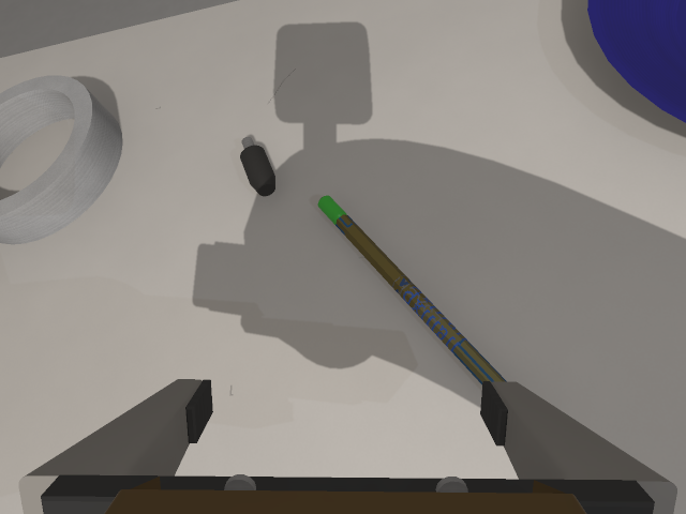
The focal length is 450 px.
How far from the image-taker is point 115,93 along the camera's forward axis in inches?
10.98

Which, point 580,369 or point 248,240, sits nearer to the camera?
point 580,369

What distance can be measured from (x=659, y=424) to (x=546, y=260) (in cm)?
6.3

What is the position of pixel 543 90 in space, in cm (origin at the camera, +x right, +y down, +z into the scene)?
(9.0, -7.5, 20.4)

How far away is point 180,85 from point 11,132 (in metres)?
0.11

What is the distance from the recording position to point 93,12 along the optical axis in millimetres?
1743

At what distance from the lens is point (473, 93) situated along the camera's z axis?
213 mm

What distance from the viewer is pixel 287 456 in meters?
0.16

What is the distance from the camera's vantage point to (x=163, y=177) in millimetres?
238

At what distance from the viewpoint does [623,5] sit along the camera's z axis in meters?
0.20

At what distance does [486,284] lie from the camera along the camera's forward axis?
0.17 metres

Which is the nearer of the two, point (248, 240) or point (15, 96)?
point (248, 240)

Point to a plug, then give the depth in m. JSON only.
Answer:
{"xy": [257, 167], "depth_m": 0.209}

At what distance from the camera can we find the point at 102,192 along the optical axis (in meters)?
0.24

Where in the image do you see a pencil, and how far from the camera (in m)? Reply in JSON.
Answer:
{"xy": [411, 293], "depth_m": 0.171}

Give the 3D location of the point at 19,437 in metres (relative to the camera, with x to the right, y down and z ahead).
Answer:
(-0.137, 0.076, 0.192)

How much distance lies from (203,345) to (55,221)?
11.4cm

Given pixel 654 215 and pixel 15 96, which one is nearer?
pixel 654 215
